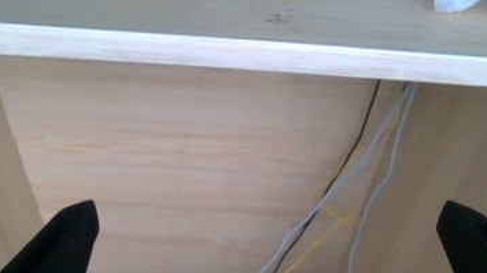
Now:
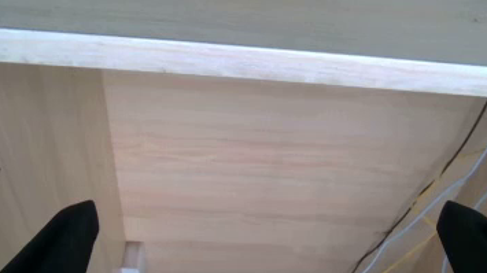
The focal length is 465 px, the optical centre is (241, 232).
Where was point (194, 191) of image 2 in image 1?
[103, 182]
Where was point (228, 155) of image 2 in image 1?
[130, 146]
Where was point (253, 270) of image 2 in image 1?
[179, 263]
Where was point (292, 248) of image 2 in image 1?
[214, 241]
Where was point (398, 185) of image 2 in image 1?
[306, 177]
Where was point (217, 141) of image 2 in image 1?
[116, 132]
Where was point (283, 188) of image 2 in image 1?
[191, 179]
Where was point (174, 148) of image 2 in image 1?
[75, 139]
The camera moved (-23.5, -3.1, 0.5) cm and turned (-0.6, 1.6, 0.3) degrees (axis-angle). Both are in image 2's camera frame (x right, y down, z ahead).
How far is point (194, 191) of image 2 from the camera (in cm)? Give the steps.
Same point in image 1: (103, 182)
Lens distortion: small
Corrected for the turn = (103, 182) rotated by (0.6, -1.6, -0.3) degrees = (88, 177)
Disparity in x = 88 - 194 = -106 px
Pixels from centre = 88 - 241 = -153 px
Depth = (focal length · move right - pixels from centre · move ahead) / disparity = (465 · (-23.5) - (-153) · 0.5) / (-106) = (-10927.5 - (-76.5)) / (-106) = -10851 / (-106) = 102.4 cm
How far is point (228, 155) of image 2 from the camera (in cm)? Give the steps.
Same point in image 1: (130, 146)
Lens distortion: small
Corrected for the turn = (130, 146) rotated by (0.6, -1.6, -0.3) degrees = (115, 141)
Disparity in x = 115 - 228 = -113 px
Pixels from centre = 115 - 241 = -126 px
Depth = (focal length · move right - pixels from centre · move ahead) / disparity = (465 · (-23.5) - (-126) · 0.5) / (-113) = (-10927.5 - (-63)) / (-113) = -10864.5 / (-113) = 96.1 cm
